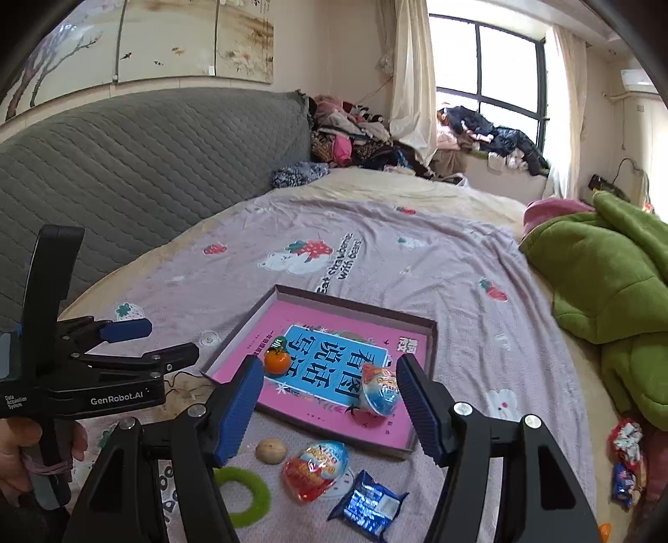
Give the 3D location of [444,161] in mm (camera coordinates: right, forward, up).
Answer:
(1106, 2105, 1277)

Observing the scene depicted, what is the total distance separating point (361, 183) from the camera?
4.077ft

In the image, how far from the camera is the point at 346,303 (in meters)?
0.442

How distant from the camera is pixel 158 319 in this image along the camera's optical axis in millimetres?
428

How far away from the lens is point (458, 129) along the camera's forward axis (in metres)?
2.019

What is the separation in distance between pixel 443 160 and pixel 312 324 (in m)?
2.416

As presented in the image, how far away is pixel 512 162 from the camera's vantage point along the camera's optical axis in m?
1.849

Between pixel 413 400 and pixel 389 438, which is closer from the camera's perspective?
pixel 413 400

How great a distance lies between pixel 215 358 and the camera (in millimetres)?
347

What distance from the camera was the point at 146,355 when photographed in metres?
0.138

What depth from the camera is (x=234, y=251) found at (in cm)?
63.4

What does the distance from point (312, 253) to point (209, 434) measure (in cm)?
56.5

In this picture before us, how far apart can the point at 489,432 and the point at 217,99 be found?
4.341ft

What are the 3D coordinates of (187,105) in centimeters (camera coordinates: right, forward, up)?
(-57.2, 69.2, 74.0)

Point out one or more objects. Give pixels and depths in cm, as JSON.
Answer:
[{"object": "blue packet", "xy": [368, 506], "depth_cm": 18.6}, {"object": "box", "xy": [359, 307], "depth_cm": 43.6}]

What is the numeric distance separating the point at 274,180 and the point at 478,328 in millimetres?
1206

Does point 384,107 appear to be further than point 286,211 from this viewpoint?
Yes

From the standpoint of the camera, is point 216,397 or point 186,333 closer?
point 216,397
